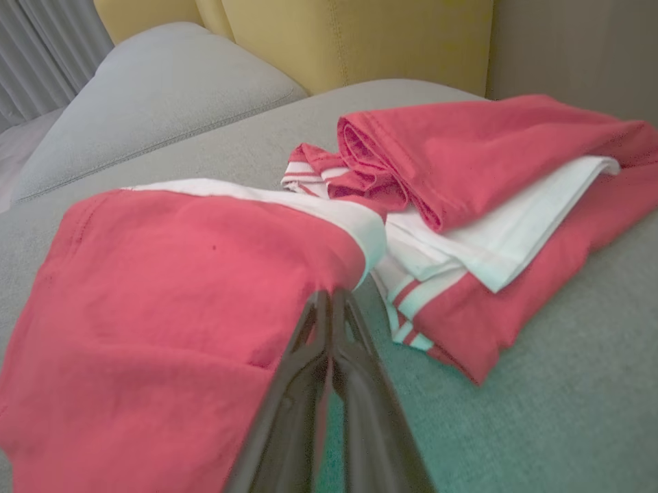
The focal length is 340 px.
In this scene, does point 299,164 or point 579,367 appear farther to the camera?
point 299,164

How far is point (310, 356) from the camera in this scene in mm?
75

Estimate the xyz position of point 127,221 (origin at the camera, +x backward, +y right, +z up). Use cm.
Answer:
(-16.2, -9.7, 1.2)

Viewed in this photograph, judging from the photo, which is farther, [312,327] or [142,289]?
[142,289]

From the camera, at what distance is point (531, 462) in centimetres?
10.9

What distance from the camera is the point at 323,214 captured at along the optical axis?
0.138m

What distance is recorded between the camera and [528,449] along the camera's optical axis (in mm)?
112

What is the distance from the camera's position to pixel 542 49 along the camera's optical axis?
553 mm

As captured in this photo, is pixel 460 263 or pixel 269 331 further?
pixel 460 263

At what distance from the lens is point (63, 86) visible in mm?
2929

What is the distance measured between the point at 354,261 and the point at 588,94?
611mm

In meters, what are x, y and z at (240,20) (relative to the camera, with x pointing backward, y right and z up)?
(-1.102, -0.279, 0.710)

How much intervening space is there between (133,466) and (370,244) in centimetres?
10.6

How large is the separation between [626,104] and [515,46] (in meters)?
0.203

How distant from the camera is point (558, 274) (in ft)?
0.486

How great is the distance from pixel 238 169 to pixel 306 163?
7.2 cm

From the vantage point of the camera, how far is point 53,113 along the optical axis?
288.0cm

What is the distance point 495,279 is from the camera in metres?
0.147

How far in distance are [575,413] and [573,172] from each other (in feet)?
0.393

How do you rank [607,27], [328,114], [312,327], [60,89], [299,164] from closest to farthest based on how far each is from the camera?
[312,327]
[299,164]
[328,114]
[607,27]
[60,89]

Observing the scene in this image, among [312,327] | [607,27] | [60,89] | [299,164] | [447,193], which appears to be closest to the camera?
[312,327]

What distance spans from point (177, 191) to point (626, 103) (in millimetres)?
708

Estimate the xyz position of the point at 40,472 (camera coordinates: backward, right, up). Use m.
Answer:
(-0.103, -0.097, -0.075)
